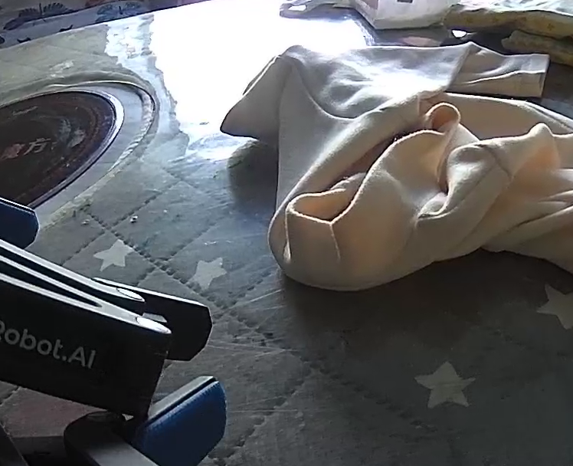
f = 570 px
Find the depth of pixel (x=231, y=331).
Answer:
approx. 9.5 inches
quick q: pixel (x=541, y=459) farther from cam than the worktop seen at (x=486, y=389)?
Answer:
no
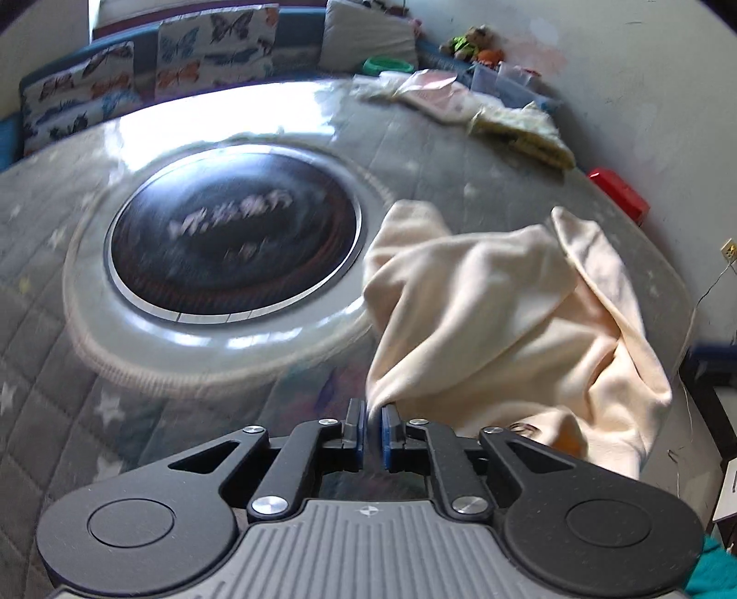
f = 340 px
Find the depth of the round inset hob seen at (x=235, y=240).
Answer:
approx. 9.9 inches
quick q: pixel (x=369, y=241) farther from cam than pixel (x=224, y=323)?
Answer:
yes
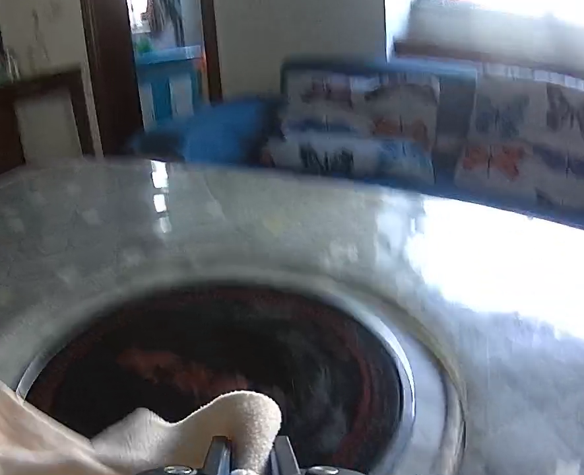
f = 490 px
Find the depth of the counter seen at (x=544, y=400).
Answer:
approx. 9.4 inches
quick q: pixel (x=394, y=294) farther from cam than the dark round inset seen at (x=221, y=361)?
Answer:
yes
